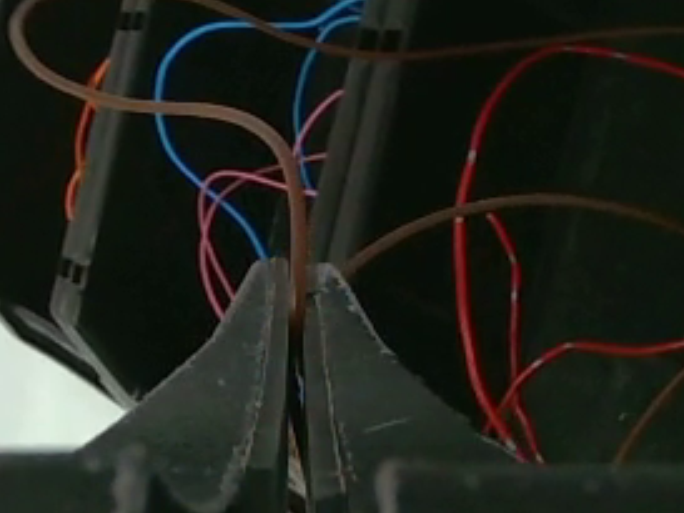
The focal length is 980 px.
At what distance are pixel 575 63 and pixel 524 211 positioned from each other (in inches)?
1.77

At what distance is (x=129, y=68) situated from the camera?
0.327 meters

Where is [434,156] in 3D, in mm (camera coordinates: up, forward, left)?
(26, 254, -24)

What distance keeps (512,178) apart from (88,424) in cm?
26.7

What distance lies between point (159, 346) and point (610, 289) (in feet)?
0.532

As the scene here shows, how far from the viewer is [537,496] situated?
0.034 m

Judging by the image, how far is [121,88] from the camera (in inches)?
12.98

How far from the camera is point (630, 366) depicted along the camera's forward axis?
270 mm

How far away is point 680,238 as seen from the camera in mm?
265

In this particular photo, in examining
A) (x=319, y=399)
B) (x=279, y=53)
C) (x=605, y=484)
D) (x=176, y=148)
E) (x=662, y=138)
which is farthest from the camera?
(x=279, y=53)

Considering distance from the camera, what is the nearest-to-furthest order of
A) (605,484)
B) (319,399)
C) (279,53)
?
(605,484)
(319,399)
(279,53)

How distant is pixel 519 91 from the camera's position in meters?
0.268

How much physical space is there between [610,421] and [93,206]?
0.588 feet

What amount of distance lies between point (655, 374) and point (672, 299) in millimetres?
20

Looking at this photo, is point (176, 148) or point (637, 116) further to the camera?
point (176, 148)

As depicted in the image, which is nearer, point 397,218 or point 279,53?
point 397,218

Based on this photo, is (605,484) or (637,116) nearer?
(605,484)

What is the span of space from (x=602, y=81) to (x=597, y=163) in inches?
0.95

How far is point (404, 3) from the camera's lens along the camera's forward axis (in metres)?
0.240

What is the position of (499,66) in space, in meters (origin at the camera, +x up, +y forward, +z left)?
(0.051, 0.261, -0.042)

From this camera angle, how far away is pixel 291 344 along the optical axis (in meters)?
0.109

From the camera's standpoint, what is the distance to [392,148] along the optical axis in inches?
9.58

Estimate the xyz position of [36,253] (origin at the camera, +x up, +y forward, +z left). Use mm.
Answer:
(2, 449, 141)
